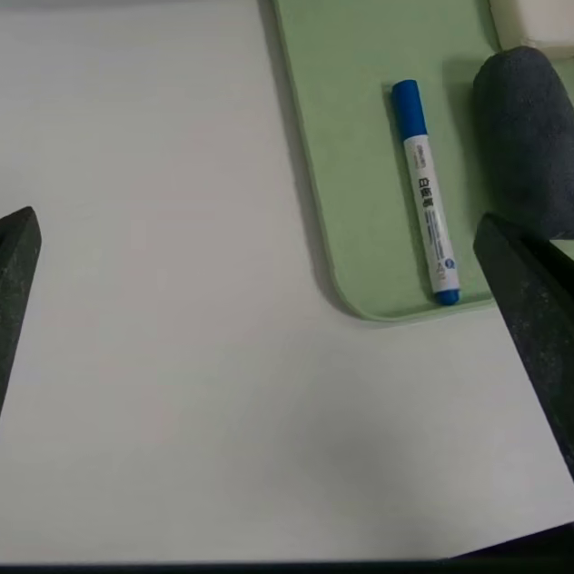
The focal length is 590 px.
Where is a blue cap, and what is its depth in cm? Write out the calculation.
Position in the image: (407, 95)
Opposite edges: (402, 80), (413, 136)
Apparent span = sqrt((413 - 402)**2 + (136 - 80)**2) = 57 px
Real span ~ 3.7 cm
Depth = focal length * real span / apparent span = 590 * 3.7 / 57 = 38.3 cm
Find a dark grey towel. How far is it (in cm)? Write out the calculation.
Position in the image: (531, 139)
Opposite edges: (507, 51), (558, 238)
Apparent span = sqrt((558 - 507)**2 + (238 - 51)**2) = 194 px
Real span ~ 12.2 cm
Depth = focal length * real span / apparent span = 590 * 12.2 / 194 = 37.1 cm
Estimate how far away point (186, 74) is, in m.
0.368
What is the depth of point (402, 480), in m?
0.343
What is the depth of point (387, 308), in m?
0.360
